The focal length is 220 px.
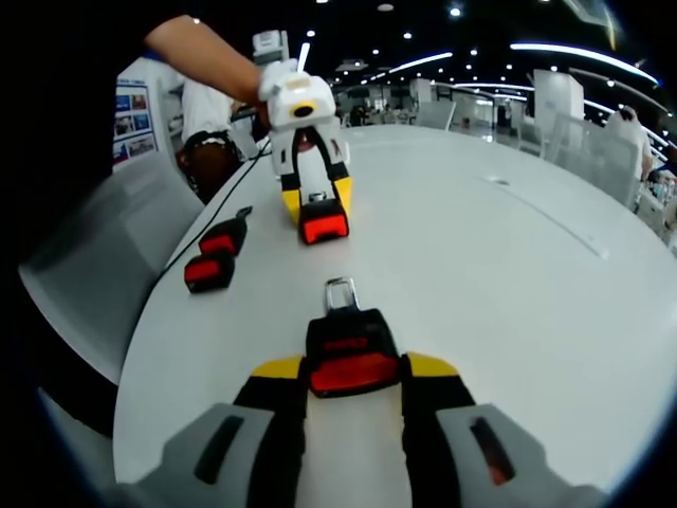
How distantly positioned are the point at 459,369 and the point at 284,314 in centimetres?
13.6

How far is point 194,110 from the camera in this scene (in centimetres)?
90.6

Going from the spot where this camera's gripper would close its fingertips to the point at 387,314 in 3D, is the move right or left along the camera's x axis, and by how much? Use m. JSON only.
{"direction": "right", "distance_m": 0.027}

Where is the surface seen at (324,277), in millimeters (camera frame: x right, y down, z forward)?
(-20, 17, 202)

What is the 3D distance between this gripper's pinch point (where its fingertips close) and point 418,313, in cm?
6.3

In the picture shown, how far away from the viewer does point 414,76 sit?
463.9cm

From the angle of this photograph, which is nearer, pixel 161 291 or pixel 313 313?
pixel 313 313

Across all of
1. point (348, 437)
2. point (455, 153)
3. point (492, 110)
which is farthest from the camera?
point (492, 110)

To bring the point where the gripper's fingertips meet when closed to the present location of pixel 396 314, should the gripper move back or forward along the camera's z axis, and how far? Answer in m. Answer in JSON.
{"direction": "forward", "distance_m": 0.034}

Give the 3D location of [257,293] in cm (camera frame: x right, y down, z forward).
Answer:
(-8.2, 3.2, 19.4)

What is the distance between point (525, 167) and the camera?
1.562 ft

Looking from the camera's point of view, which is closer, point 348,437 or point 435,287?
point 348,437

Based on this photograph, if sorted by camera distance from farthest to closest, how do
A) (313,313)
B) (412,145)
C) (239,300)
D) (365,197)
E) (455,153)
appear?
(412,145)
(455,153)
(365,197)
(239,300)
(313,313)

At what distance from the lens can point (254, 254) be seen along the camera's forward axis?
247 mm

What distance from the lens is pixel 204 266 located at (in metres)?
0.187

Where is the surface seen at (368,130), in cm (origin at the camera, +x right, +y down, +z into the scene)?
(13.5, -77.3, 118.2)

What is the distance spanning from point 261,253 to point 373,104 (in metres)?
6.942

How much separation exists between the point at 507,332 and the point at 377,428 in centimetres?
11.3

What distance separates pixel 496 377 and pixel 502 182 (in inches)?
16.52

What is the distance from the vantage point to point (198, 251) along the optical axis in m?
0.276

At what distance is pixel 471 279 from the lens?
175mm

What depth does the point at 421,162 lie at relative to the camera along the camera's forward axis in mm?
490

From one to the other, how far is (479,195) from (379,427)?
0.359 metres

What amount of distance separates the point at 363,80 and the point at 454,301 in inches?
284.91

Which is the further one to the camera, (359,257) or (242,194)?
(242,194)

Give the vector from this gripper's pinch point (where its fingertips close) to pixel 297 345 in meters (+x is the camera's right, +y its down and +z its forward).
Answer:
(-0.038, -0.001, 0.022)

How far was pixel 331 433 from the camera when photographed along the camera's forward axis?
9.7cm
